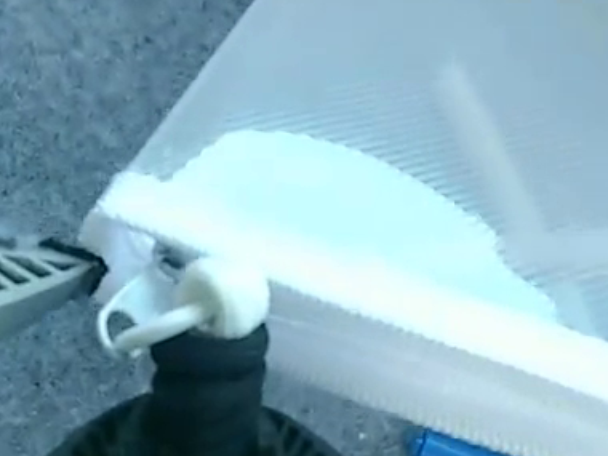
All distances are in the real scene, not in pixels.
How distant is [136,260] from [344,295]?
3.8 centimetres

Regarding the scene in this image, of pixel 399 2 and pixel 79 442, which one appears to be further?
pixel 399 2

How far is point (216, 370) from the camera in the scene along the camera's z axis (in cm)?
10.8

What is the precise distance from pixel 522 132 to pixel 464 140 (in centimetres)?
1.9

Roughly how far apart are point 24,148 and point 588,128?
182 millimetres

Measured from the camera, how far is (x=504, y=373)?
0.14m

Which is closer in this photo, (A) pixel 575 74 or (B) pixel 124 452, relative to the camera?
(B) pixel 124 452

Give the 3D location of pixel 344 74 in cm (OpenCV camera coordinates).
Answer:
(1.3, -5.1, 24.6)

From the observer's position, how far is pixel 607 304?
0.22 m

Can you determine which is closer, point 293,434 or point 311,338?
point 293,434

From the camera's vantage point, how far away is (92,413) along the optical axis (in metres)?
0.20

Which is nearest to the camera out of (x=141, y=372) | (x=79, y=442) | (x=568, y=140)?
(x=79, y=442)

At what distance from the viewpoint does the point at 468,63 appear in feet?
0.82

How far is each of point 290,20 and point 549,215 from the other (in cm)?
10.8

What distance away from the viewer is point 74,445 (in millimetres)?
104

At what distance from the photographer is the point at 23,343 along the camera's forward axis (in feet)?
0.69

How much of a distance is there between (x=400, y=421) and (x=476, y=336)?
0.251 feet

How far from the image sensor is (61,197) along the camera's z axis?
0.749ft

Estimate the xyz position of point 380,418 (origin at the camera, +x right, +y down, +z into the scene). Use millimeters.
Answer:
(22, 54, 204)

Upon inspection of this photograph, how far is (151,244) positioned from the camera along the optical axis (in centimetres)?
12.9

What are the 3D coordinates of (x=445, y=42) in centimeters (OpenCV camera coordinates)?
(4.7, -6.2, 25.3)

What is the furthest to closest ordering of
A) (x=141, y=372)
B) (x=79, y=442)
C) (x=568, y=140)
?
(x=568, y=140)
(x=141, y=372)
(x=79, y=442)
